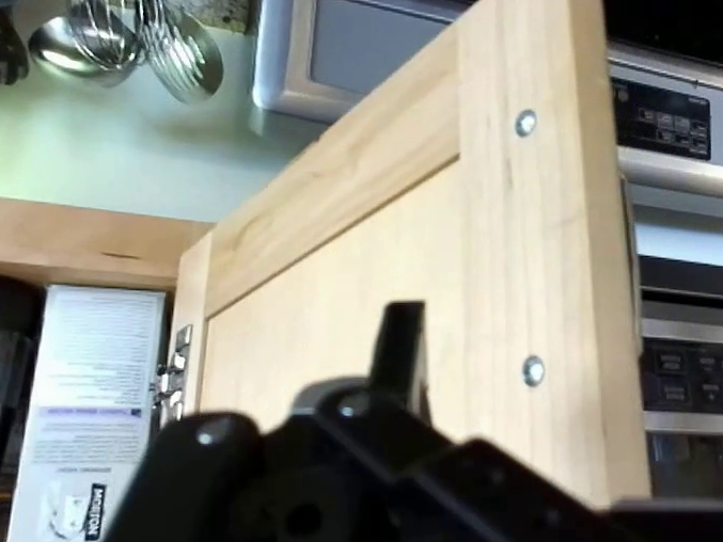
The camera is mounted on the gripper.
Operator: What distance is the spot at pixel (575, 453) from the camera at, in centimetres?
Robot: 18.3
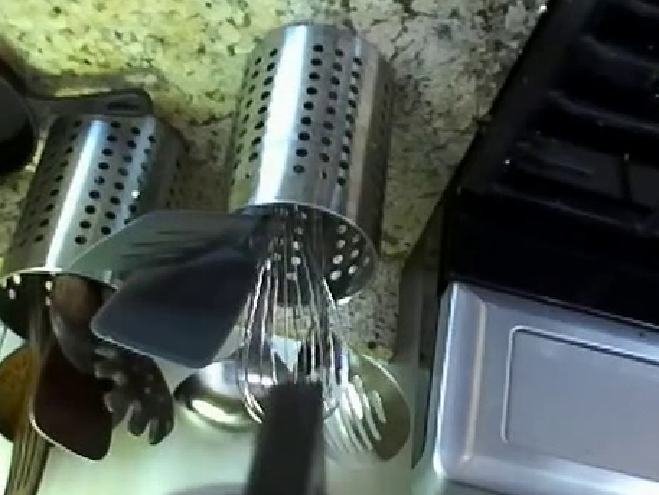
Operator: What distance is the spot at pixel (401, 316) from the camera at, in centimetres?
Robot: 98.3
